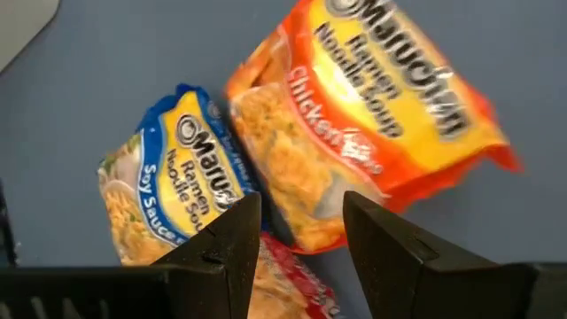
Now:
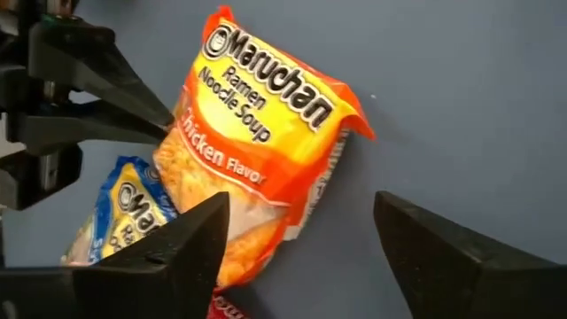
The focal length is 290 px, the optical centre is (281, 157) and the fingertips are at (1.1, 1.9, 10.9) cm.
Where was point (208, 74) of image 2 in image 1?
[330, 34]
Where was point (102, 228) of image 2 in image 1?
[152, 153]
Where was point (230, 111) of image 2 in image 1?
[353, 89]
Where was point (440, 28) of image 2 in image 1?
out of view
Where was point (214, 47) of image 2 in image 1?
[341, 2]
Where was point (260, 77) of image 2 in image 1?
[397, 62]
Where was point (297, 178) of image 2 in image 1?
[416, 180]
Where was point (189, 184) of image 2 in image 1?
[284, 147]
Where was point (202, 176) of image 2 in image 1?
[307, 147]
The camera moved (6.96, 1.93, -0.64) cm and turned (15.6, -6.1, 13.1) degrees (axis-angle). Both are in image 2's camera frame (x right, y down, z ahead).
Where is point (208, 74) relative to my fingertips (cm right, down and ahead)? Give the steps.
Same point in image 1: (330, 34)
Lens distortion: small
Corrected for the turn = (330, 34) rotated by (-15.6, 6.1, -13.1) degrees = (338, 107)
Parallax in x = 338 - 208 = 130 px
Pixels from centre = 338 - 281 = 57 px
Depth = (focal length * move right - pixels from centre * move ahead) / parallax = (290 * 6.96 - 57 * (-0.64)) / 130 = (2018.4 - (-36.48)) / 130 = 2054.88 / 130 = 15.8 cm
Right of the camera = (x - centre x) * depth / focal length = (208 - 281) * 15.8 / 290 = -4.0 cm
Down from the camera = (y - centre y) * depth / focal length = (74 - 157) * 15.8 / 290 = -4.5 cm
Offset = (right, down, depth) - fingertips = (-4.0, -4.5, 15.8) - (1.1, 1.9, 10.9) = (-5.1, -6.4, 4.9) cm
If I closed now, would that point be between the fingertips? no
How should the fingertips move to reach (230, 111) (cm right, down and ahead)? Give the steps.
Same point in image 1: (353, 89)
Lens distortion: small
Corrected for the turn = (353, 89) rotated by (-15.6, 6.1, -13.1) degrees = (375, 150)
Parallax in x = 375 - 230 = 145 px
Pixels from centre = 375 - 281 = 94 px
Depth = (focal length * move right - pixels from centre * move ahead) / parallax = (290 * 6.96 - 94 * (-0.64)) / 145 = (2018.4 - (-60.16)) / 145 = 2078.56 / 145 = 14.3 cm
Right of the camera = (x - centre x) * depth / focal length = (230 - 281) * 14.3 / 290 = -2.5 cm
Down from the camera = (y - centre y) * depth / focal length = (111 - 157) * 14.3 / 290 = -2.3 cm
Offset = (right, down, depth) - fingertips = (-2.5, -2.3, 14.3) - (1.1, 1.9, 10.9) = (-3.6, -4.2, 3.4) cm
If I closed now, would that point be between the fingertips? no
